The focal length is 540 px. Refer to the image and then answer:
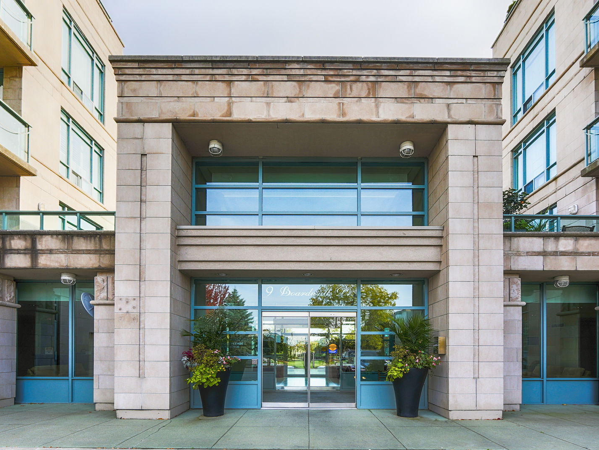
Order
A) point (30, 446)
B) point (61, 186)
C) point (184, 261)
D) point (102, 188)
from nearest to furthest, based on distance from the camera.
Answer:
point (30, 446)
point (184, 261)
point (61, 186)
point (102, 188)

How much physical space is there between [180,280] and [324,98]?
530 centimetres

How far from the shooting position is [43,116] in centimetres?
1676

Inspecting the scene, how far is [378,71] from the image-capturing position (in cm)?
1198

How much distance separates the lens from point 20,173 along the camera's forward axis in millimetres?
14990

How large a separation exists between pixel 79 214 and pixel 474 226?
379 inches

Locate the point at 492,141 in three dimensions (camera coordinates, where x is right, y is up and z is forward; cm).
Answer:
(430, 186, 1190)

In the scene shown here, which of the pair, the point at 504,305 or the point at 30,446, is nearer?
the point at 30,446

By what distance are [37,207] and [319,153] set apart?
8.71 meters

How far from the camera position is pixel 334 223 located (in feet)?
43.9

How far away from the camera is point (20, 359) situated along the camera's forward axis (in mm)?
13594

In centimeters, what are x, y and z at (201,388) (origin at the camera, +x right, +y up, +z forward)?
(-211, -352, 1164)

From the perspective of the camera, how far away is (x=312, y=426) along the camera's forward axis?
10638 millimetres

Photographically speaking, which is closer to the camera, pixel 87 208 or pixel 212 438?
pixel 212 438

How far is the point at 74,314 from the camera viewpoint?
13828 mm

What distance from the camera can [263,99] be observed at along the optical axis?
11954 mm

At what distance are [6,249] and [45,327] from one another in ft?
7.77

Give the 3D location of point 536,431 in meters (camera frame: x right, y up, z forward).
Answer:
(4.44, -3.86, 9.96)

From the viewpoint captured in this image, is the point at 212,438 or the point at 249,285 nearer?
the point at 212,438

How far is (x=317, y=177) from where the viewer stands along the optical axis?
13.7 metres

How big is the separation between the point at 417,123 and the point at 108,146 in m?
15.0

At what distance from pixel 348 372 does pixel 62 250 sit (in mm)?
7380

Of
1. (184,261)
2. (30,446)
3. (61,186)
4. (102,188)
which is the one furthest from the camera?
(102,188)
